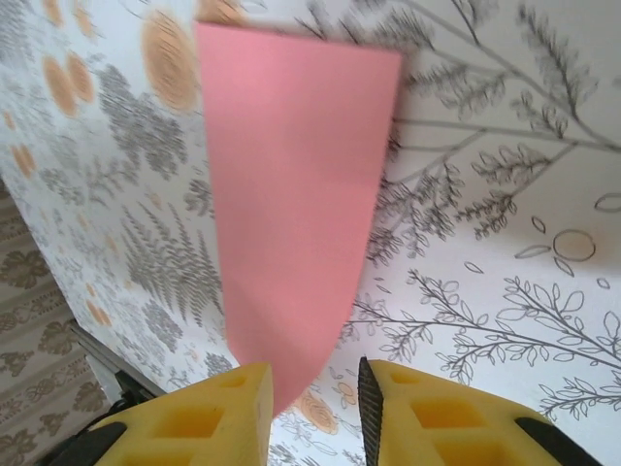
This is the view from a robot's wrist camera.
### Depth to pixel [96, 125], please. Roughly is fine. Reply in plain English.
25 cm or so.

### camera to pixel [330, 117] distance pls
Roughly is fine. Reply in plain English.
Estimated at 13 cm.

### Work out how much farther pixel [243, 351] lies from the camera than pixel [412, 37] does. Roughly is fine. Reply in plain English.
14 cm.

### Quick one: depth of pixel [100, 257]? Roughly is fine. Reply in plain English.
37 cm or so.

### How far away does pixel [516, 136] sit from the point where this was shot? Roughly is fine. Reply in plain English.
About 9 cm from the camera.

